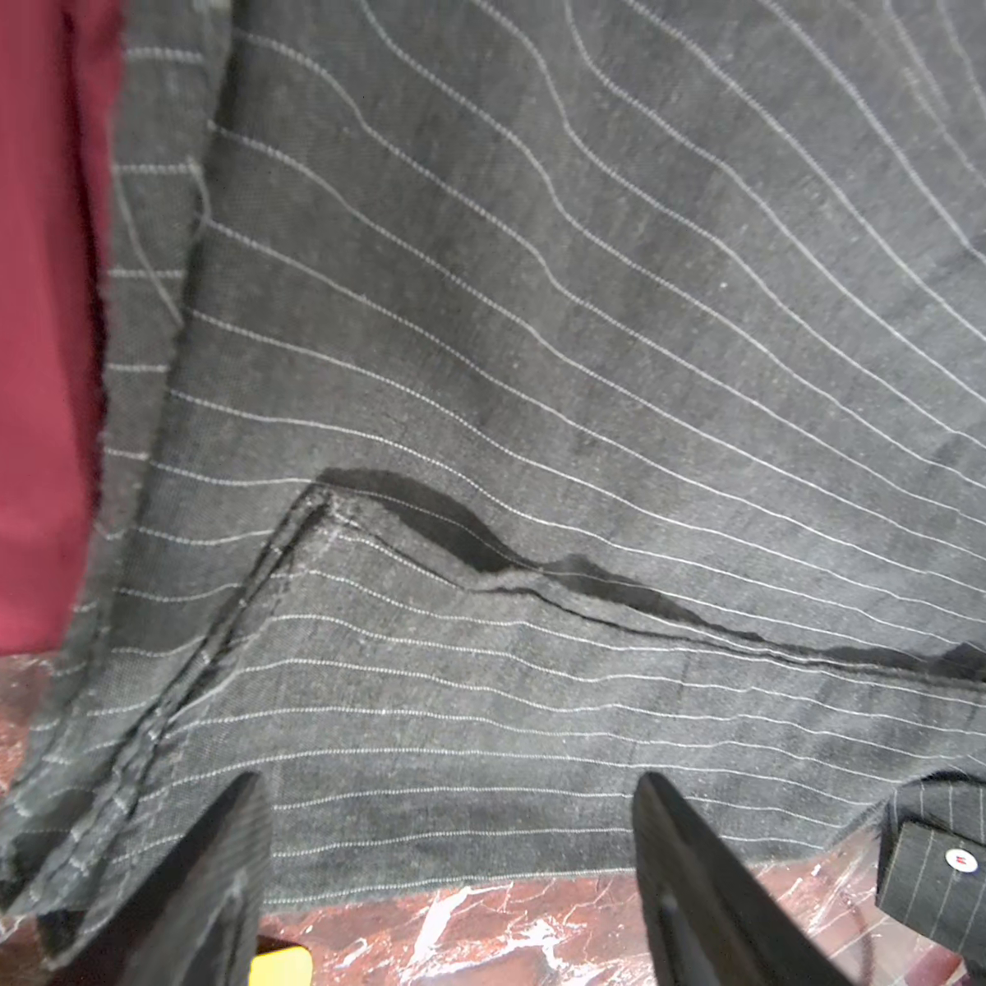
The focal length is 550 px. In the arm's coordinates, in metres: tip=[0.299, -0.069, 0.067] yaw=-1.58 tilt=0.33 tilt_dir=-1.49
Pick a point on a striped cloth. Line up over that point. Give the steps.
Striped cloth: at (678, 357)
Spot straight below the gripper: (387, 637)
Error right in the image ≈ 0.067 m
Error up in the image ≈ 0.059 m
Image right, in the arm's axes = (cos(yaw), sin(yaw)) = (cos(-1.58), sin(-1.58)) = (-0.009, -1.000)
Image up, in the arm's axes = (-sin(yaw), cos(yaw)) = (1.000, -0.009)
Move = error right * image right + error up * image up = 0.067 * (-0.009, -1.000) + 0.059 * (1.000, -0.009) = (0.058, -0.068) m
New position = tip + move = (0.299, -0.069) + (0.058, -0.068) = (0.357, -0.137) m
Length of the move = sqrt(0.058^2 + (-0.068)^2) = 0.089 m
Already lined up (within 0.02 m)? 0.089 >= 0.02, so no
